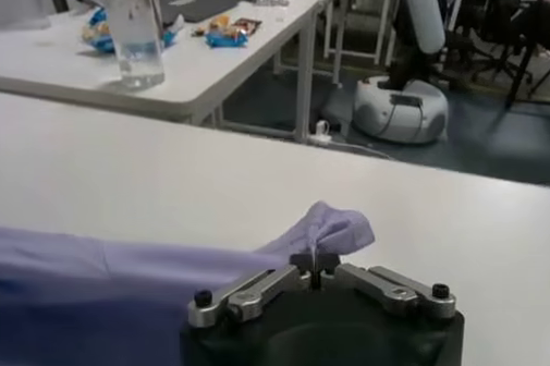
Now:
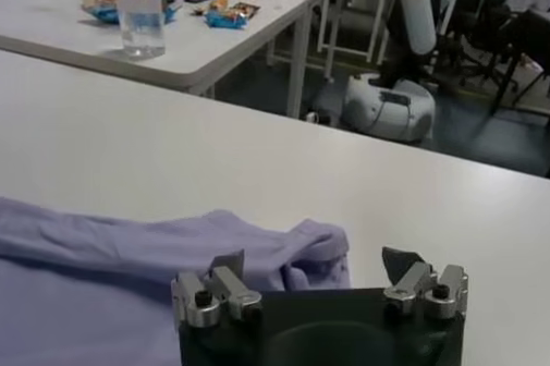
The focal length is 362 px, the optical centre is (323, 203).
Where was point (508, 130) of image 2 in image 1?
[525, 124]
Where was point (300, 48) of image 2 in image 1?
[305, 56]
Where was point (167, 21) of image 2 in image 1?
[166, 45]
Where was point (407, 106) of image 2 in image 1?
[419, 107]
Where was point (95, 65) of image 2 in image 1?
[93, 100]
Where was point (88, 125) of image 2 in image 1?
[82, 171]
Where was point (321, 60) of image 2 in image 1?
[329, 65]
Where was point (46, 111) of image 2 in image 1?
[39, 157]
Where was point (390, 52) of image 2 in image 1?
[398, 52]
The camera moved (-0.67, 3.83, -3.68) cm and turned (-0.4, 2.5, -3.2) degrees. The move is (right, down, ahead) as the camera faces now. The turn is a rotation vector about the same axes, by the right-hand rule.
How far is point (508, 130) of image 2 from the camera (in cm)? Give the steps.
In image 1: (525, 124)
Lens distortion: small
Corrected for the turn = (525, 124) rotated by (0.4, -2.5, 3.2) degrees = (509, 134)
Parallax in y = 134 - 130 = 4 px, too small to triangulate
Estimated depth ≈ 273.0 cm
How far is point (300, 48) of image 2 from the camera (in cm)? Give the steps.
In image 1: (305, 56)
Lens distortion: small
Corrected for the turn = (305, 56) rotated by (0.4, -2.5, 3.2) degrees = (297, 51)
Parallax in x = 297 - 300 = -3 px, too small to triangulate
Estimated depth ≈ 168.8 cm
